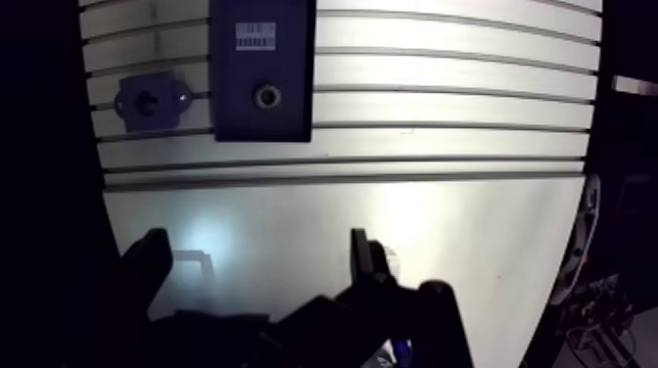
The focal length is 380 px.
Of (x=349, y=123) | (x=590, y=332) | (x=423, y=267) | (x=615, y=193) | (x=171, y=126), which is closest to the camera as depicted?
(x=171, y=126)

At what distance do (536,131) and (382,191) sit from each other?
0.870ft

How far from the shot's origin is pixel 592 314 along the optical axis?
5.578 ft

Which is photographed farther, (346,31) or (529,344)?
(529,344)

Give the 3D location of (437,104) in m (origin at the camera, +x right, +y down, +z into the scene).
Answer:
(0.154, -0.124, 0.491)

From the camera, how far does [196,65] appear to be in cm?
45.4

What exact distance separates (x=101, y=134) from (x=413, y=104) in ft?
1.490

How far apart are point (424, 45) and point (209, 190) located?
1.172ft

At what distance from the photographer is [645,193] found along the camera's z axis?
160.0 cm

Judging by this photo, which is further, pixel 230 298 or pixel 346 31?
pixel 230 298

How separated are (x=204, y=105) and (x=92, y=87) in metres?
0.179

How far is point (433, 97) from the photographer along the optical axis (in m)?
0.487

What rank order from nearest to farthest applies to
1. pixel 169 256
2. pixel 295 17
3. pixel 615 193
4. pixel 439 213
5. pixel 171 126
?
pixel 169 256 → pixel 295 17 → pixel 171 126 → pixel 439 213 → pixel 615 193

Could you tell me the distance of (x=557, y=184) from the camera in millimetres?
538

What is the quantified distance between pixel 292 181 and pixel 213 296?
0.801 ft

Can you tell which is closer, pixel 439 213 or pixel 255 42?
pixel 255 42

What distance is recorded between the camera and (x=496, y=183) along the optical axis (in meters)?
0.532

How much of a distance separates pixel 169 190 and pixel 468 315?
1.842 feet

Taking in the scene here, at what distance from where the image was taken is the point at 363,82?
0.475 meters

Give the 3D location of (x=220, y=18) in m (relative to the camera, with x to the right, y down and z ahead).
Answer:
(-0.132, -0.223, 0.425)

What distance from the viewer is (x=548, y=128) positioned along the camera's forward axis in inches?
20.33

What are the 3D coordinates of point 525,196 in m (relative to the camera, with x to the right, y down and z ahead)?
(0.322, 0.003, 0.544)

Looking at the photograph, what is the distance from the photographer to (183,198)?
519 mm
